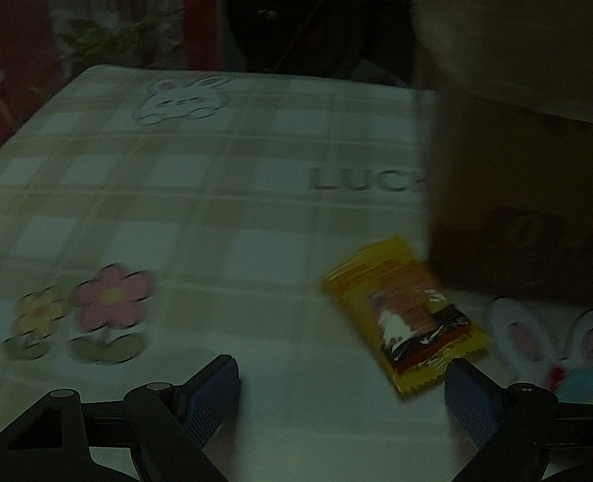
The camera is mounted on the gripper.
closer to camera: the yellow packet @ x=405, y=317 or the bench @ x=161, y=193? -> The yellow packet
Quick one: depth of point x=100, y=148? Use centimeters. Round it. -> 29 centimetres
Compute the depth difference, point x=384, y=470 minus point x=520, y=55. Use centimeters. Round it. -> 3 centimetres
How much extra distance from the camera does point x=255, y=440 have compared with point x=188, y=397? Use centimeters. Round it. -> 5 centimetres
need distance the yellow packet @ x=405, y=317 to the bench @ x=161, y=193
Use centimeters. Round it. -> 16 centimetres
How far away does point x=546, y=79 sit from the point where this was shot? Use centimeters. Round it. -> 11 centimetres
